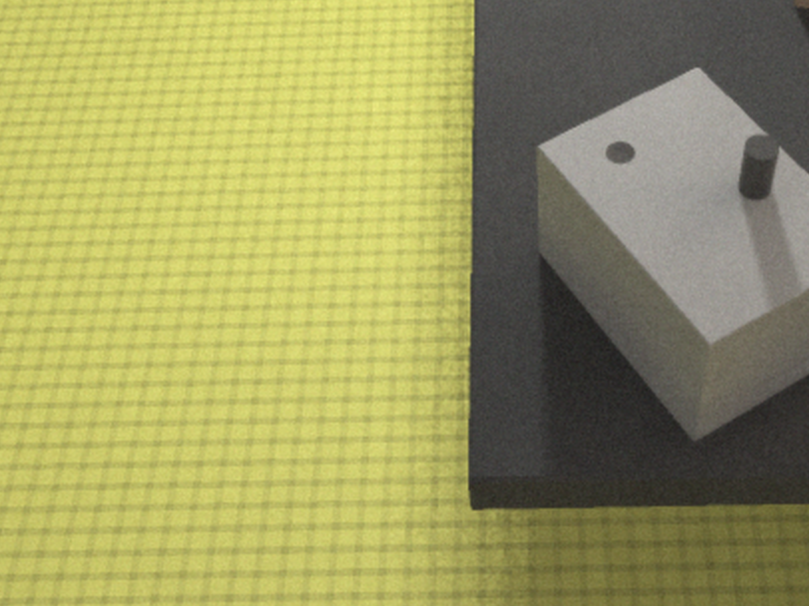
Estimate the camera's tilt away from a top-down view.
36 deg
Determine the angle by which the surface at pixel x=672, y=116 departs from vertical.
90 deg
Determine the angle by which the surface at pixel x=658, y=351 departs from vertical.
0 deg
